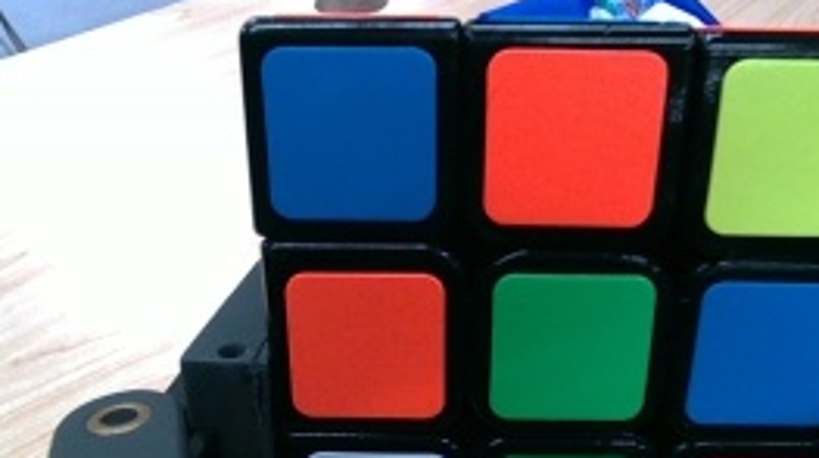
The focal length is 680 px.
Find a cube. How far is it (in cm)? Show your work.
Pixel: (577, 297)
Opposite edges: (493, 347), (649, 347)
Apparent size = 649 - 493 = 156 px
Actual size ≈ 1.6 cm
Distance = focal length × actual size / apparent size = 680 × 1.6 / 156 = 7.0 cm
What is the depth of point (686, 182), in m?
0.064
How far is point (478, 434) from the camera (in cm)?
7.4
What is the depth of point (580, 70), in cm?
6.2
